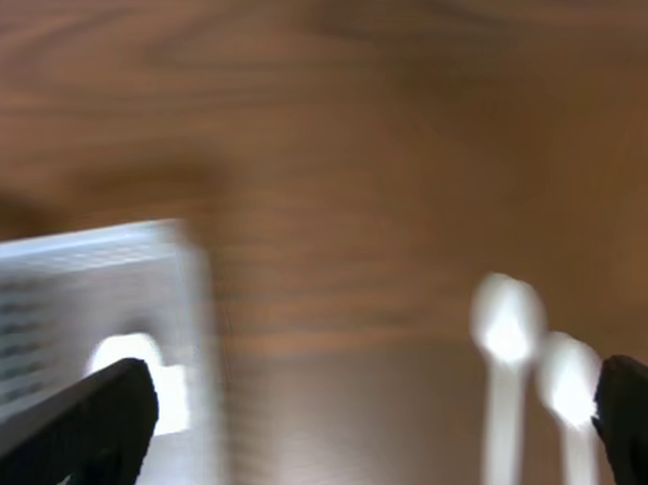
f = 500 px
Input: Were the photo reflected across its vertical midline, where would the white basket at [36, 296] end up, left or right?
Output: right
Input: If a hook dragged the white basket at [36, 296] horizontally until it reached the nearer side edge of the picture, would it move right or left?
Output: left
Input: To keep clear of the white spoon at [509, 314], which way should the gripper head, left or right, from the camera's view?
Output: left
Input: After a pan to centre the white spoon at [509, 314] that stops halfway, on which side of centre does the white spoon at [509, 314] remain, right or left?
Output: right
